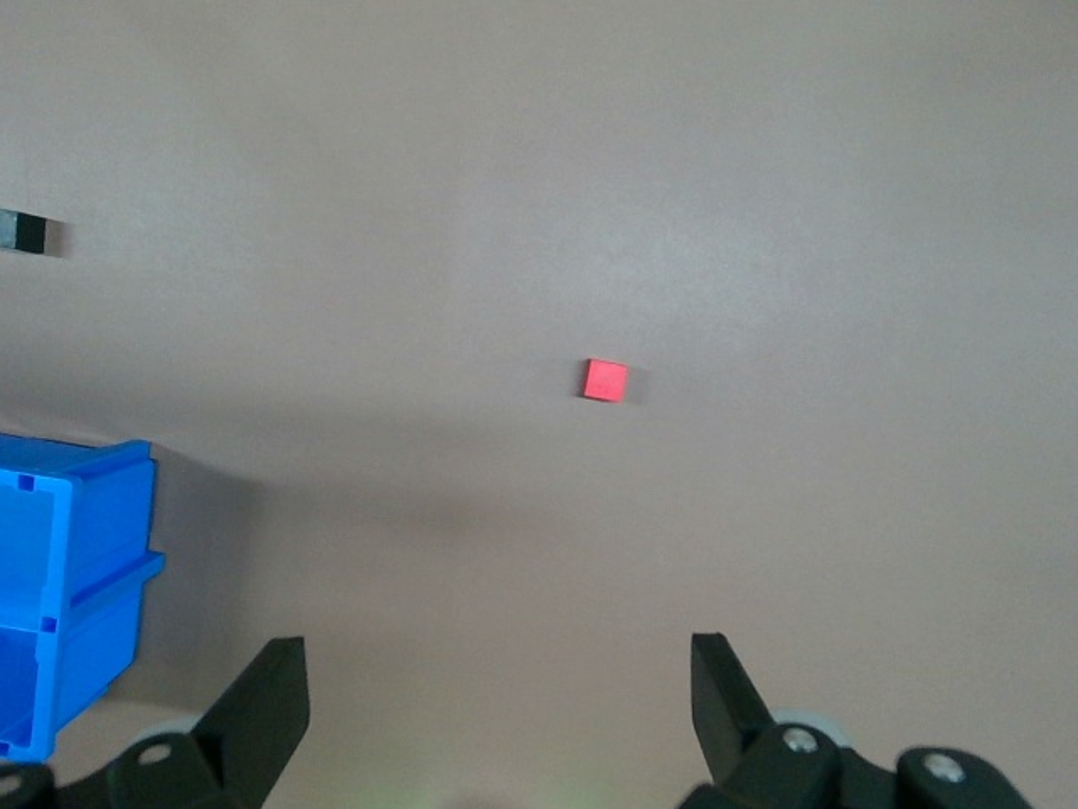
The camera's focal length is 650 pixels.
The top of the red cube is 2.5 centimeters above the table.
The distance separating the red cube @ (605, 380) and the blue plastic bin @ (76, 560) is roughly 48.3 centimeters.
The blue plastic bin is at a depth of 54.0 centimeters.
